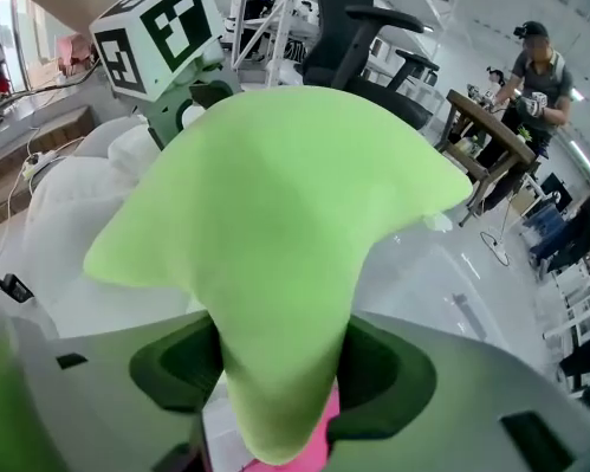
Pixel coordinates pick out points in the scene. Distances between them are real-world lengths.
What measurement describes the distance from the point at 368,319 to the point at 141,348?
0.088 metres

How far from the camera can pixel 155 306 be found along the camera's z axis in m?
0.230

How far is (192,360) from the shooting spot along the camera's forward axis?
0.199 feet

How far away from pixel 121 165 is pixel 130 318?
359mm

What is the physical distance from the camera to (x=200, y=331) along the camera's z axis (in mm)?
66

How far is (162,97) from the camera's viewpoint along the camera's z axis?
0.364ft

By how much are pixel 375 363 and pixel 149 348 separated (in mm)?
81

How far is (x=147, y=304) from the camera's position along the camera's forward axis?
0.749 feet

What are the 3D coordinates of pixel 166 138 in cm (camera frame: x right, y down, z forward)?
(-13.1, -9.7, 14.0)

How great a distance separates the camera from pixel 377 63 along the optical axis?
1.015 m

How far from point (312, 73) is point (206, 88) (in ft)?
2.199

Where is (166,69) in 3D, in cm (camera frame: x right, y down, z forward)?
(-9.3, -12.0, 7.8)

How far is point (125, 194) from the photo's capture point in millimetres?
340

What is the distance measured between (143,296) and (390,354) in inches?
13.35

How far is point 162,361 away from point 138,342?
11 millimetres

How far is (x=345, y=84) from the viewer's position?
0.488 m

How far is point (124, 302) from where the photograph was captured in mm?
217

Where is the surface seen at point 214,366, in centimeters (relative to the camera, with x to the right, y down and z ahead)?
(-3.9, 6.7, 7.7)
